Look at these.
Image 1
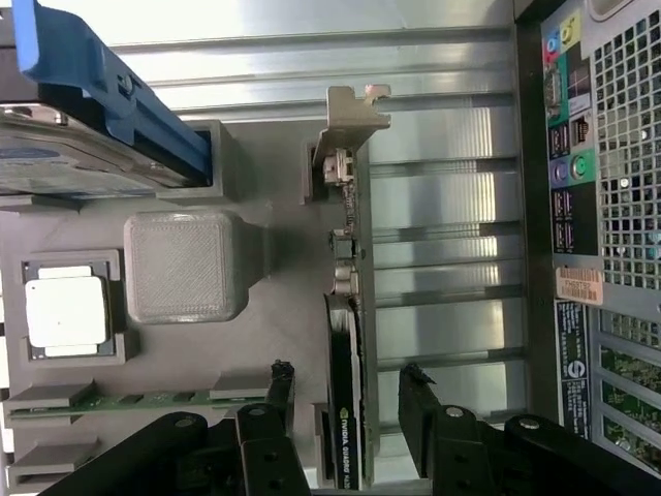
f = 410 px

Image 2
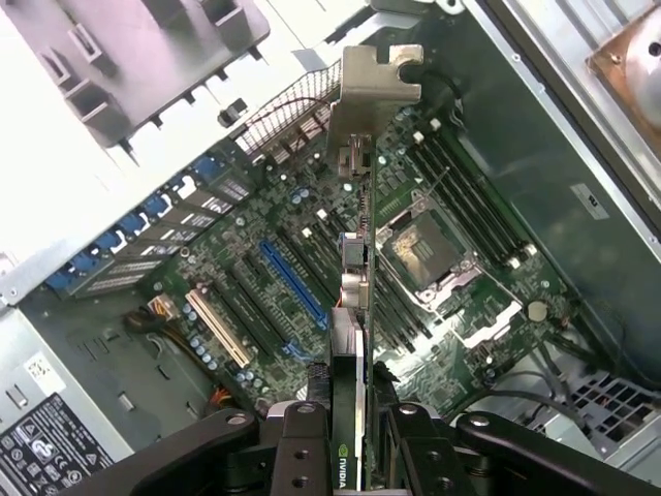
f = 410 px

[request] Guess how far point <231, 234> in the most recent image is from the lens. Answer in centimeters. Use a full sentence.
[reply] Along the camera's viewing axis, point <231, 234> in the most recent image is 38.7 centimetres out.
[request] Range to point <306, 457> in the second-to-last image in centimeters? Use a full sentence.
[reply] The range from the camera to point <306, 457> in the second-to-last image is 24.6 centimetres.
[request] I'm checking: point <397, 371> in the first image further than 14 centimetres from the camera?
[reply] Yep.
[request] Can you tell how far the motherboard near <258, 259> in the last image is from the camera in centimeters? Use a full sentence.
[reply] Along the camera's viewing axis, the motherboard near <258, 259> in the last image is 38.7 centimetres out.
